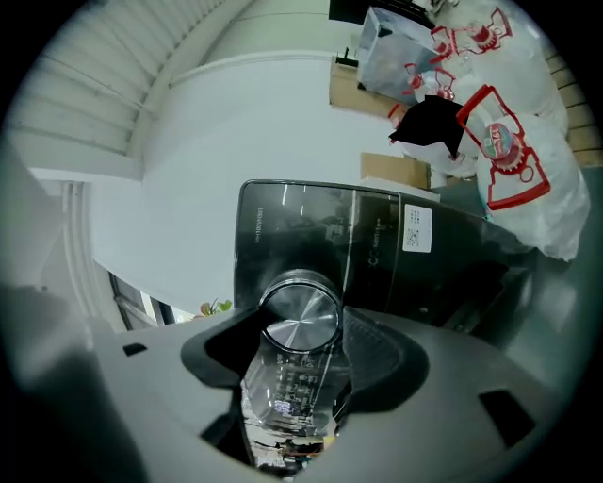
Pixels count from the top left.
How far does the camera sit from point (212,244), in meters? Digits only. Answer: 0.926
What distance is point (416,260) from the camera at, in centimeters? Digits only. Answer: 10.0
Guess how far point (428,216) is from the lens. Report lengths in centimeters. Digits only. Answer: 9.8
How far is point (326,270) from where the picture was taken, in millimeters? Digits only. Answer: 108
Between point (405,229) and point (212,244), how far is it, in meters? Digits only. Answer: 1.094
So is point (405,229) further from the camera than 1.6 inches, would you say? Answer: Yes.
